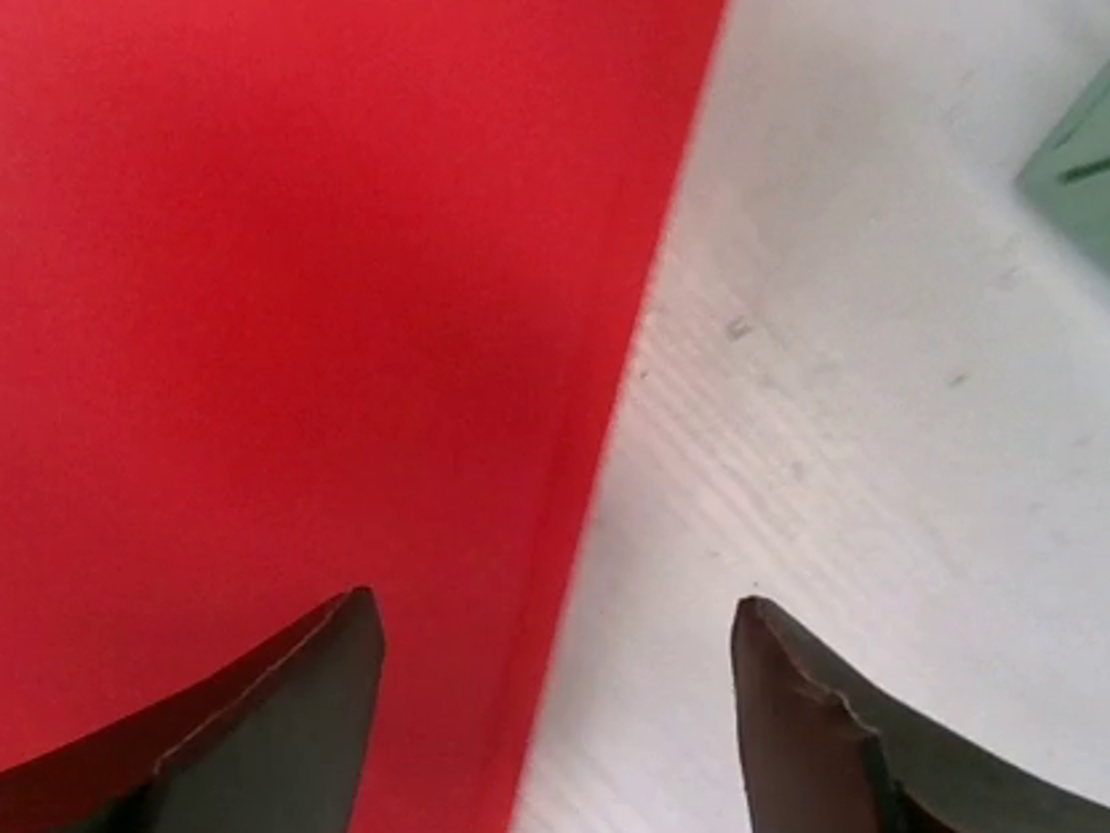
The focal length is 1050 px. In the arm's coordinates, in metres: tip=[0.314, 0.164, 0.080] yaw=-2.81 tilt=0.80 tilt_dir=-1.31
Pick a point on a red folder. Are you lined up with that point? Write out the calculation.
Red folder: pixel (209, 190)
Going straight down, the gripper lands at: (544, 555)
Offset right in the image ≈ -0.063 m
Offset up in the image ≈ 0.069 m
Image right, in the arm's axes = (cos(yaw), sin(yaw)) = (cos(-2.81), sin(-2.81)) = (-0.946, -0.326)
Image up, in the arm's axes = (-sin(yaw), cos(yaw)) = (0.326, -0.946)
Move = offset right × image right + offset up × image up = -0.063 × (-0.946, -0.326) + 0.069 × (0.326, -0.946) = (0.082, -0.045) m
Target = tip + move = (0.314, 0.164) + (0.082, -0.045) = (0.396, 0.119) m
Distance to move = √(0.082² + (-0.045)²) = 0.094 m
Lined up (within 0.02 m)? 0.094 ≥ 0.02, so no
